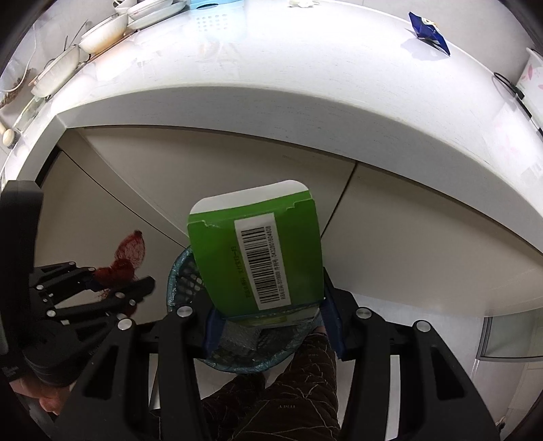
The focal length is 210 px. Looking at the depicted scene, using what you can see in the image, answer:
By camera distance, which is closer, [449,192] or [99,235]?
[449,192]

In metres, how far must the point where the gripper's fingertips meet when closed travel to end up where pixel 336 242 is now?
0.197

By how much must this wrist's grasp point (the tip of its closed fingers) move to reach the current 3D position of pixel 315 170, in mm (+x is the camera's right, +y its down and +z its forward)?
(32, -80, 44)

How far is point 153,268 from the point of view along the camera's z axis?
0.564 m

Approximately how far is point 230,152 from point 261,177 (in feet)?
0.138

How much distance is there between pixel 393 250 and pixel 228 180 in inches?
9.43

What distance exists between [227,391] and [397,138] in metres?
0.715

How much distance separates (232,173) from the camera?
0.717 ft

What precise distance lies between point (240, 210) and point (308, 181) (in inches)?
5.19

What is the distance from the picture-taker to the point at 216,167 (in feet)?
0.712

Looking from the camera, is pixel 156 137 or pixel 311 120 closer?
pixel 311 120

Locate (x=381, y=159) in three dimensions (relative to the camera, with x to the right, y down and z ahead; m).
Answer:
(0.061, -0.036, 0.107)

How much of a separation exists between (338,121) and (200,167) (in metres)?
0.179

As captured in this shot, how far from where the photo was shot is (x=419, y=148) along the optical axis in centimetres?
8.8

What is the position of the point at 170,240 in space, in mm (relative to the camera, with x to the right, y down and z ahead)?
(-350, 62, 630)

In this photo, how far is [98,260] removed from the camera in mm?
339

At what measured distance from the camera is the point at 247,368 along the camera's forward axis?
0.309 m

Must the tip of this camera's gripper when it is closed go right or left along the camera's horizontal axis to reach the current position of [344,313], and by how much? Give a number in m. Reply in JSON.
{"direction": "right", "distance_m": 0.026}

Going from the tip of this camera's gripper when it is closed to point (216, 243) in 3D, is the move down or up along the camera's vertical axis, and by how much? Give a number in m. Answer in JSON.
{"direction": "up", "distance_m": 0.029}

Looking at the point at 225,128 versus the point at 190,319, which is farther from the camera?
the point at 225,128

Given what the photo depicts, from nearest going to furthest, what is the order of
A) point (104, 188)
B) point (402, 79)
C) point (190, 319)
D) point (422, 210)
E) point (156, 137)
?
point (190, 319) < point (402, 79) < point (422, 210) < point (156, 137) < point (104, 188)

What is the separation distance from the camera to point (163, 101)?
0.113 metres

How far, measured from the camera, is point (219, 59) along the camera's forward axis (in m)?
0.109

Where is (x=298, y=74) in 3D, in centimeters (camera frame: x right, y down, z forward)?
(1.2, -8.2, 9.5)

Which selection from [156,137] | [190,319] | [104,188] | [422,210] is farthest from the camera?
[104,188]

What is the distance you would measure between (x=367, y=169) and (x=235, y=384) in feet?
2.394

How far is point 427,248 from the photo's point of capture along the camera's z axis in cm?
21.7
